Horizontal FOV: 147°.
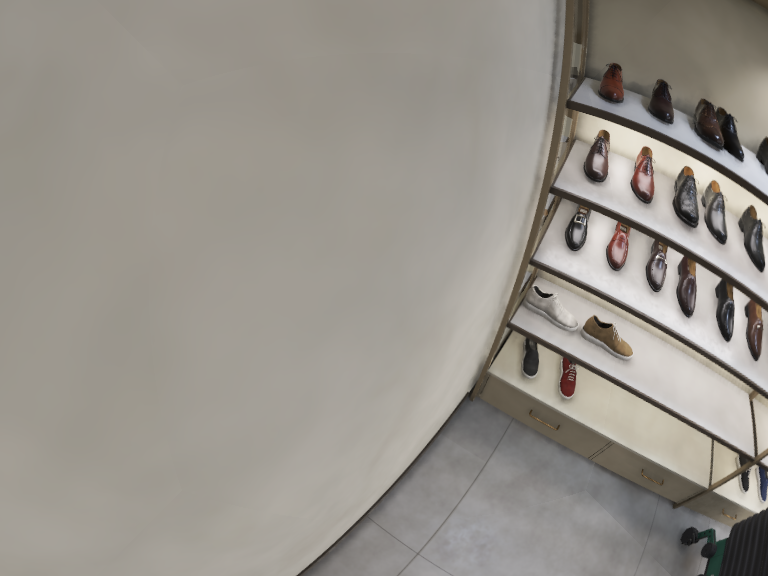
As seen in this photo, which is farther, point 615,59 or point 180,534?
point 615,59

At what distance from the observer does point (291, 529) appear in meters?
0.52

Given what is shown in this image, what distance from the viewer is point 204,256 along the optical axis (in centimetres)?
17.6

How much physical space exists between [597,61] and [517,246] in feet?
2.90

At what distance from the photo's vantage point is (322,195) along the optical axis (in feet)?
0.78

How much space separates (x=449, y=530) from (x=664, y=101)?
1.92 m

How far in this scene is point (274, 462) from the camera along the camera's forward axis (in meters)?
0.35

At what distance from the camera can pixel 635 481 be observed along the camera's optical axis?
39.86 inches

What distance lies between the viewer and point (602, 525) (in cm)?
92.3

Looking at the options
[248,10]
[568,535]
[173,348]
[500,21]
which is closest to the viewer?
[248,10]

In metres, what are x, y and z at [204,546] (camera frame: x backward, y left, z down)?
(-0.284, 0.283, 0.408)

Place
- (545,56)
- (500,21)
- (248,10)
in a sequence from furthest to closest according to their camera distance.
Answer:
(545,56), (500,21), (248,10)

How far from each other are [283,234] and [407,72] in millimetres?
198

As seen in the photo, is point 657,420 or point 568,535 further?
point 657,420

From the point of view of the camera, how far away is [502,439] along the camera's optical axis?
143.2 centimetres

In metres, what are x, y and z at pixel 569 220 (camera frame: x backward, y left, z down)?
(-1.074, -0.782, -0.285)

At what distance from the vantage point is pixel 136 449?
6.62 inches

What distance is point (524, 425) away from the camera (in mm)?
1484

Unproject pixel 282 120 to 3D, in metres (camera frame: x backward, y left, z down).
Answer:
(-0.176, 0.070, -0.116)

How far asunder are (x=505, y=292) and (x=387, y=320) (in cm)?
87.3

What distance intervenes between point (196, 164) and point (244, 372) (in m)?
0.18

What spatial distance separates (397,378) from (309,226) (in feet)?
1.33
